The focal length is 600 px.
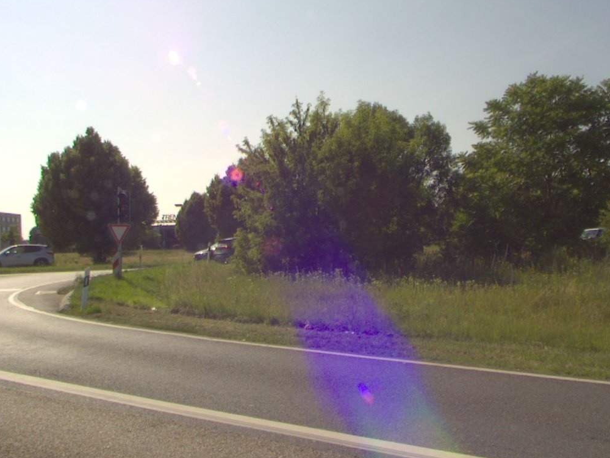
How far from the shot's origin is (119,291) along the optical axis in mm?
17639

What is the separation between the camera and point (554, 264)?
23614 mm

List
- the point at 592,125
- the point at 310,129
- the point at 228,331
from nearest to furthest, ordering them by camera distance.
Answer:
the point at 228,331 < the point at 310,129 < the point at 592,125

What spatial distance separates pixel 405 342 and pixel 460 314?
8.87 feet

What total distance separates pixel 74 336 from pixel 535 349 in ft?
24.8

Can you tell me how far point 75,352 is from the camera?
857cm

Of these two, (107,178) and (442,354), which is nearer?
(442,354)

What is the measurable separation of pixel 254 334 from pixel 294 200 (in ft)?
43.7

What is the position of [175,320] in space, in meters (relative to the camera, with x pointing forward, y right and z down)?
(12.08, -2.63, 1.80)

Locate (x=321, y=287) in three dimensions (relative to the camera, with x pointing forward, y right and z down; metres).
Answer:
(16.68, 0.44, 1.57)

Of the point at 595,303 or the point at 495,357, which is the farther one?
the point at 595,303

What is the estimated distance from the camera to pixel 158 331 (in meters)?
10.8

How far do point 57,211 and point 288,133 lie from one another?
1003 inches

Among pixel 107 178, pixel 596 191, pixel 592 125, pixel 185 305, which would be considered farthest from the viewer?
pixel 107 178

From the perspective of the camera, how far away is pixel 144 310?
46.6ft

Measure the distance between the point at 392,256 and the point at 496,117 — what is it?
1048 cm

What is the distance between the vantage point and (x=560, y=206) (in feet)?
101

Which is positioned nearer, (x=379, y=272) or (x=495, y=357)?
(x=495, y=357)

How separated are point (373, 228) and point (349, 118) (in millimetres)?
5159

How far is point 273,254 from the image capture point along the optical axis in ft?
83.6

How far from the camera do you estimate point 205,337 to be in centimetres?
1010

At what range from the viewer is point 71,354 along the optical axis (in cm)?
838

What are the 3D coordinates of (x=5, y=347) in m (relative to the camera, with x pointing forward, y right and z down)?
(9.11, -4.64, 1.75)
